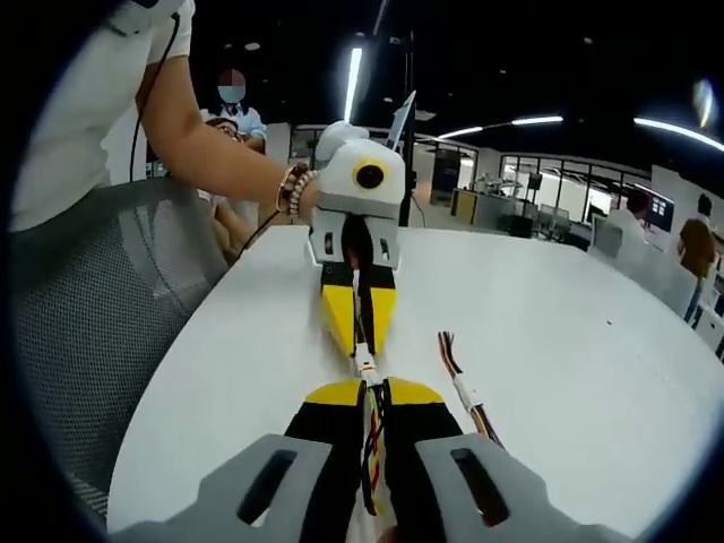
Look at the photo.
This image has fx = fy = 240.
How far back from the lens is pixel column 434, row 163 (centimetres)?
532.6 cm
How far away from the viewer does pixel column 178, row 214 sit (centimetres)?
24.0 cm
Under 9.9 cm from the camera, pixel column 268, row 341? (Y/N)
N
Report the depth value at pixel column 344, row 217. Report lengths in centimetres.
21.1 cm
